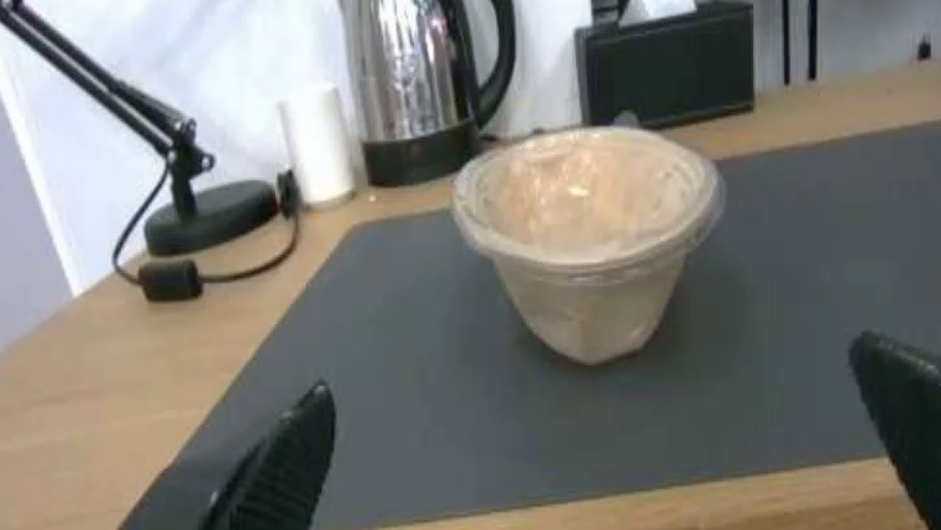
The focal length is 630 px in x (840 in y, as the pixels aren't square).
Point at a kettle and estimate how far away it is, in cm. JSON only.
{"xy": [423, 106], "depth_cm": 71.6}
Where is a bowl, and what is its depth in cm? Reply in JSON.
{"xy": [590, 215], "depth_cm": 41.9}
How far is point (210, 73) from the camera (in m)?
0.853
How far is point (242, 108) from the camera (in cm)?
86.8
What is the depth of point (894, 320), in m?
0.324
